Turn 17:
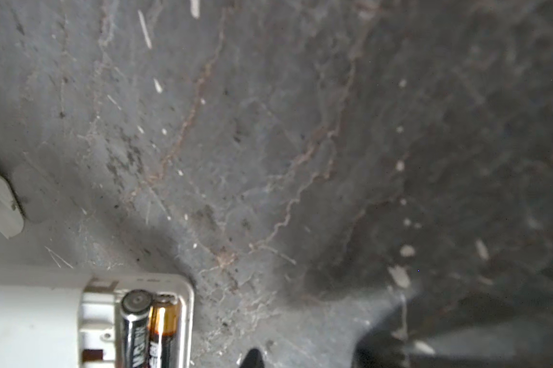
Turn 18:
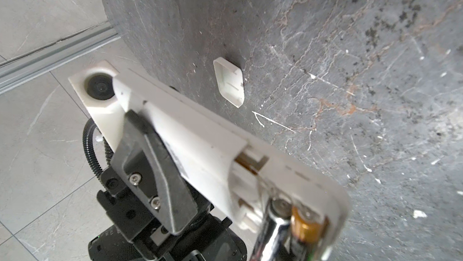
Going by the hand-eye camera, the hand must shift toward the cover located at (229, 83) up.
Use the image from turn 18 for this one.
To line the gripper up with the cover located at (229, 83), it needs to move 2.8 cm left.
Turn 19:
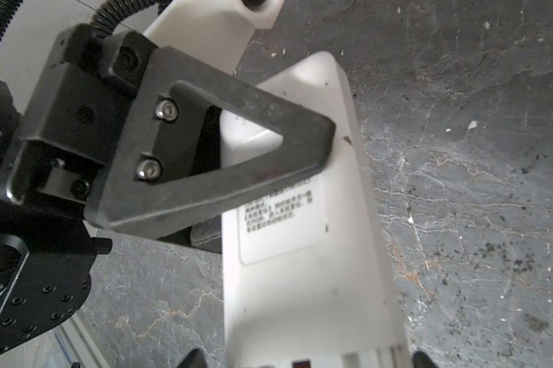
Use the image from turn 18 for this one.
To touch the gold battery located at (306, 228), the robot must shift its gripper 1.6 cm right, 3.7 cm up and 1.8 cm back.
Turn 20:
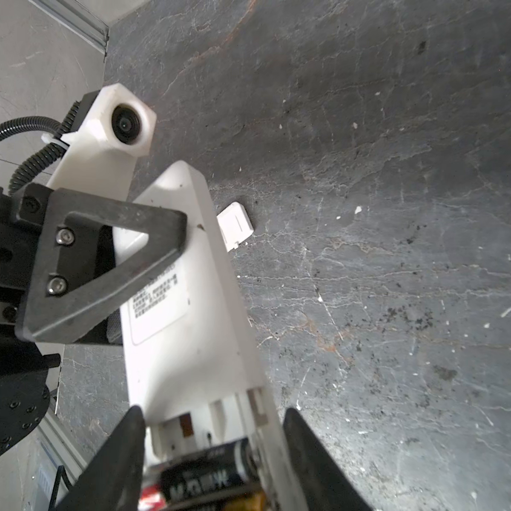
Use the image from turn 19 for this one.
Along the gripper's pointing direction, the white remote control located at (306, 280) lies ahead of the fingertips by 0.6 cm.
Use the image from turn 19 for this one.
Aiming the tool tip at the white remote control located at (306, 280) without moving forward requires 0.0 cm right and 2.4 cm up.
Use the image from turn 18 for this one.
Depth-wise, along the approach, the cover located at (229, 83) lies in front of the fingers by 20.4 cm.
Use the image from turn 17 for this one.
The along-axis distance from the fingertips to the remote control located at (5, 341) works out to 1.4 cm.
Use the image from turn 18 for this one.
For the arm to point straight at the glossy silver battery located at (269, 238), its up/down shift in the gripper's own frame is 2.2 cm up.
